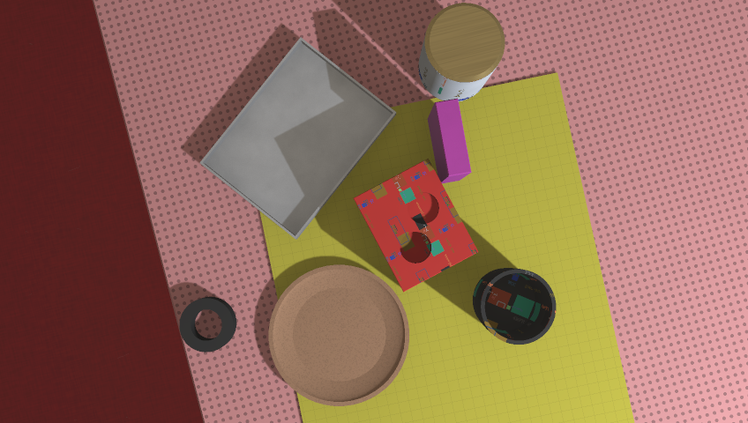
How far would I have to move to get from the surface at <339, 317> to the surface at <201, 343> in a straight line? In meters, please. Approx. 0.14 meters.
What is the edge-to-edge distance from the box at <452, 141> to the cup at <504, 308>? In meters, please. Approx. 0.10 meters.
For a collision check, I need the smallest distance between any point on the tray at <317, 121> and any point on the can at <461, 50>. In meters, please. Approx. 0.04 meters.
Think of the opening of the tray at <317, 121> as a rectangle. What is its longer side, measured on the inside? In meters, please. Approx. 0.16 meters.
